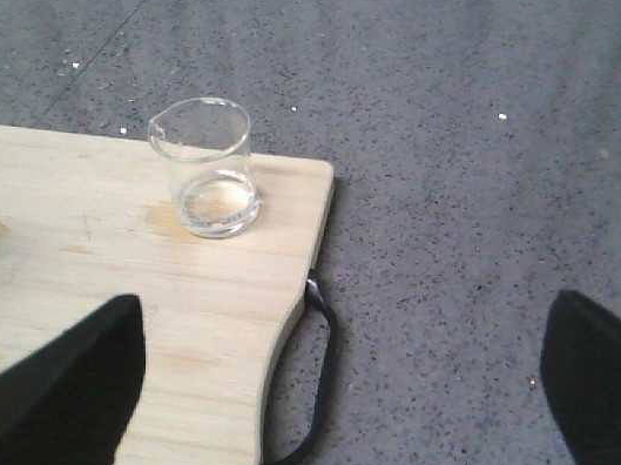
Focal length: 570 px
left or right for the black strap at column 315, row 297 Left
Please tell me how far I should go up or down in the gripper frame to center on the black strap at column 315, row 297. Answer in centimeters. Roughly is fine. Down: 9 centimeters
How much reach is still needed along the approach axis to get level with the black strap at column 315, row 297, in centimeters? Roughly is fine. 15 centimeters
